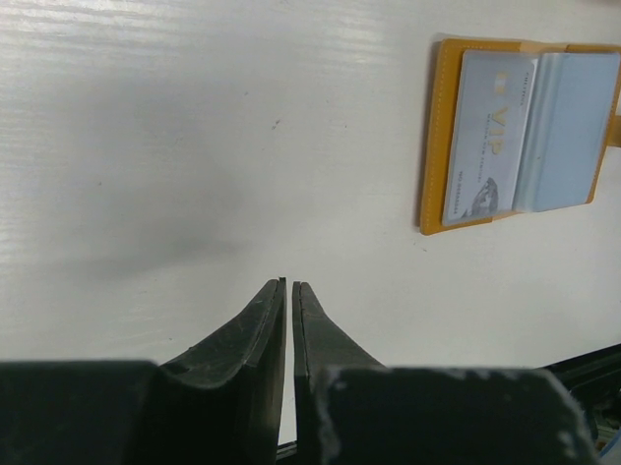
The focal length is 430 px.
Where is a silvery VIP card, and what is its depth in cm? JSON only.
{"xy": [497, 73], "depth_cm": 22.7}
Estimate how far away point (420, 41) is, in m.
0.211
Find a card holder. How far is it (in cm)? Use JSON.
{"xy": [524, 128], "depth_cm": 24.9}
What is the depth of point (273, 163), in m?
0.200
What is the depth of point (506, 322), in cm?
32.0
